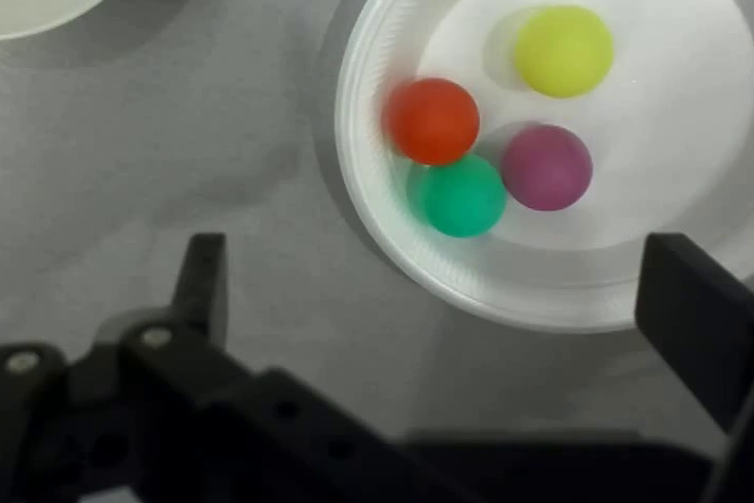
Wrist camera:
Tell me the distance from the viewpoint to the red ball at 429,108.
It's about 32.7 centimeters away.
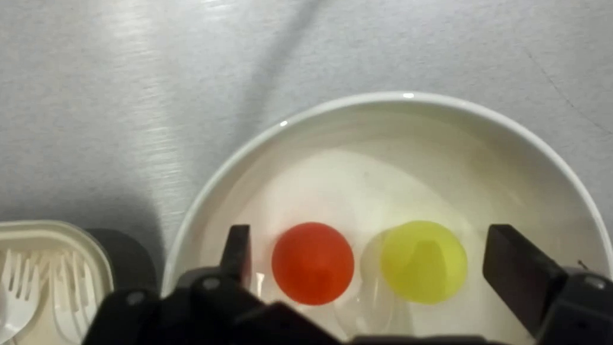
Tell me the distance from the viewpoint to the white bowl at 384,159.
It's about 21.2 centimeters away.
